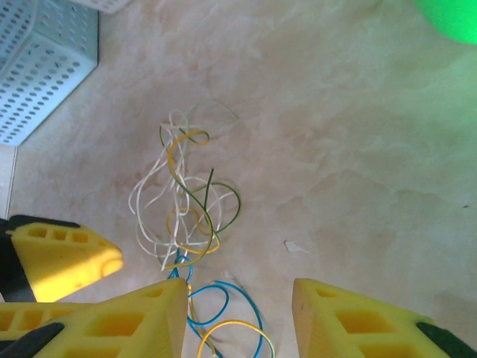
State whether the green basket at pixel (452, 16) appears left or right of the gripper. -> right
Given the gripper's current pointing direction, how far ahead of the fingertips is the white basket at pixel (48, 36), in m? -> 0.308
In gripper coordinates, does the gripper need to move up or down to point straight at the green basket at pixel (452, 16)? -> up
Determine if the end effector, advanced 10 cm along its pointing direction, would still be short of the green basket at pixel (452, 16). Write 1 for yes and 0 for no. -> 0
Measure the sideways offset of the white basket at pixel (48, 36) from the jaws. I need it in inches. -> left: 8.6
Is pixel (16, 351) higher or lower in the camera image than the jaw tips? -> lower
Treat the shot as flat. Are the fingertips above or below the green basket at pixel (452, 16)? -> below
